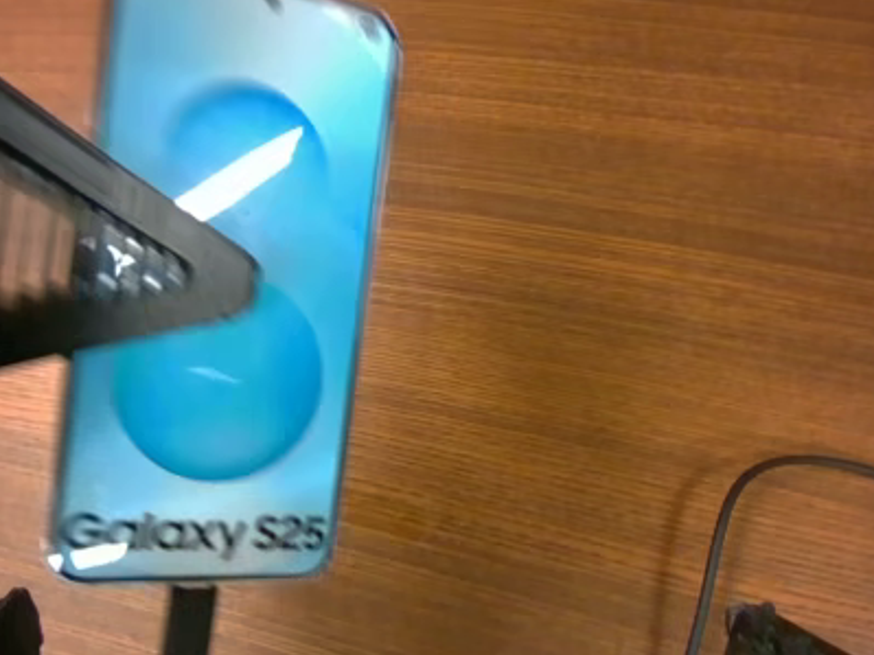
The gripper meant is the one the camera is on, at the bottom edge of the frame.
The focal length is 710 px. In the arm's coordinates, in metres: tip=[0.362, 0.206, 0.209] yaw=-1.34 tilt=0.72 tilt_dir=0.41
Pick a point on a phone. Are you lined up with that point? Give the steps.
Phone: pixel (250, 69)
Spot straight below the gripper: (461, 598)
Error right in the picture: about -0.038 m
Error up in the picture: about 0.122 m
Picture right, in the arm's axes = (cos(yaw), sin(yaw)) = (cos(-1.34), sin(-1.34)) = (0.229, -0.973)
Picture up, in the arm's axes = (-sin(yaw), cos(yaw)) = (0.973, 0.229)
Move = error right * picture right + error up * picture up = -0.038 * (0.229, -0.973) + 0.122 * (0.973, 0.229) = (0.110, 0.065) m
Target = tip + move = (0.362, 0.206) + (0.110, 0.065) = (0.472, 0.271) m
Distance to move = sqrt(0.110^2 + 0.065^2) = 0.128 m
Lined up (within 0.02 m)? 0.128 >= 0.02, so no
